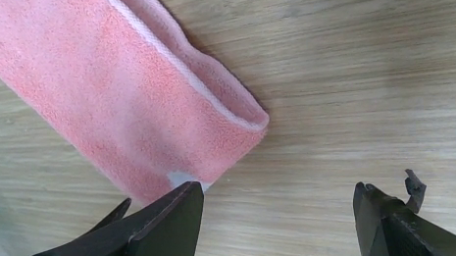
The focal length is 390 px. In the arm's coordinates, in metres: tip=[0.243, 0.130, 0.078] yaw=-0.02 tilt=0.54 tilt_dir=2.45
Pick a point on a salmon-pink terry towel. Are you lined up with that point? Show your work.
Salmon-pink terry towel: at (65, 25)
Going straight down, the gripper lands at: (333, 118)
Error right in the picture ≈ -0.158 m
Error up in the picture ≈ 0.035 m
Picture right, in the arm's axes = (cos(yaw), sin(yaw)) = (cos(-0.02), sin(-0.02)) = (1.000, -0.020)
Picture up, in the arm's axes = (-sin(yaw), cos(yaw)) = (0.020, 1.000)
Move = error right · picture right + error up · picture up = -0.158 · (1.000, -0.020) + 0.035 · (0.020, 1.000) = (-0.157, 0.038) m
Target = tip + move = (0.243, 0.130) + (-0.157, 0.038) = (0.086, 0.168) m
Distance to move = √((-0.157)² + 0.038²) = 0.162 m
Lined up (within 0.02 m)? 0.162 ≥ 0.02, so no
